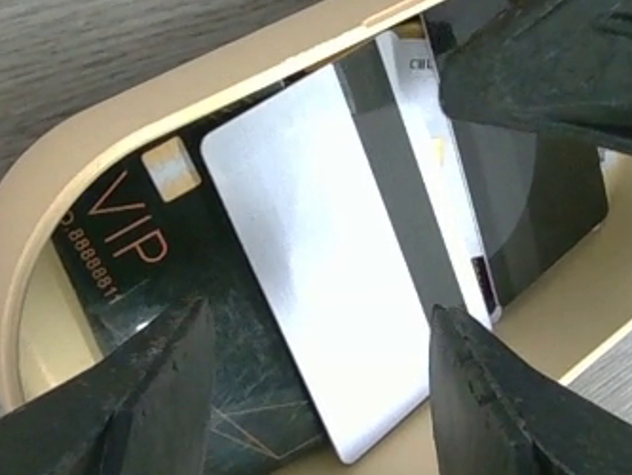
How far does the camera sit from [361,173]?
0.18 metres

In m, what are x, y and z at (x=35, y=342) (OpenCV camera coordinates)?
(-0.054, 0.020, 0.160)

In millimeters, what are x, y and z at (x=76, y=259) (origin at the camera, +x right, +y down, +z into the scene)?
(-45, 4, 156)

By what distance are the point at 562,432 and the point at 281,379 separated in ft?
0.34

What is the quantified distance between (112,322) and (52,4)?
0.06m

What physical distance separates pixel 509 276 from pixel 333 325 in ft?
0.19

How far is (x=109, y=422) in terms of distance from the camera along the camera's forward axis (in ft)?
0.29

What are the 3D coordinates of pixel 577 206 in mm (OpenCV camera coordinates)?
(73, -9, 227)

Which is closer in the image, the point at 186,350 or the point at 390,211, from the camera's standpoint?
the point at 186,350

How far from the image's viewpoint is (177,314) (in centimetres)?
13.2

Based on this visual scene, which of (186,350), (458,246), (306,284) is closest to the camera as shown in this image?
(186,350)

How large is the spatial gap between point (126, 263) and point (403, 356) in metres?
0.07

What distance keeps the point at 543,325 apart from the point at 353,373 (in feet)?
0.19

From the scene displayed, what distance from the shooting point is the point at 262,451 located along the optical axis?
0.613ft

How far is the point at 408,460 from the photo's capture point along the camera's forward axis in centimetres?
18.7

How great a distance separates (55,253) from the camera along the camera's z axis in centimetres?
15.5

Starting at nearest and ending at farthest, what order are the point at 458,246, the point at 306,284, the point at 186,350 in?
the point at 186,350
the point at 306,284
the point at 458,246

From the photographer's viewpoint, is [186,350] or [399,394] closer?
[186,350]

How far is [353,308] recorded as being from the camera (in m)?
0.18

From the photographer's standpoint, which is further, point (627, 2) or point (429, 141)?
point (429, 141)

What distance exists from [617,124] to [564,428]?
8.8cm

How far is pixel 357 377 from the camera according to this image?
188mm

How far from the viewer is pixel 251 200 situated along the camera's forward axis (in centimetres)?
16.6
